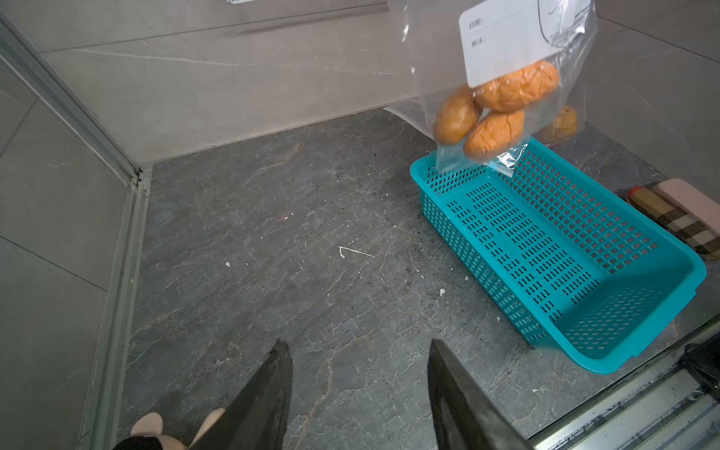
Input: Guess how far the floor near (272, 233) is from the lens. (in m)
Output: 0.488
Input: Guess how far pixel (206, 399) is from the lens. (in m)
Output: 0.341
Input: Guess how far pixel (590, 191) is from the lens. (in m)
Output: 0.417
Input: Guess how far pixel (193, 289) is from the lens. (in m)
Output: 0.427
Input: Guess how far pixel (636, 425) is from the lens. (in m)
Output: 0.325
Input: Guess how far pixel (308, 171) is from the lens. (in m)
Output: 0.580
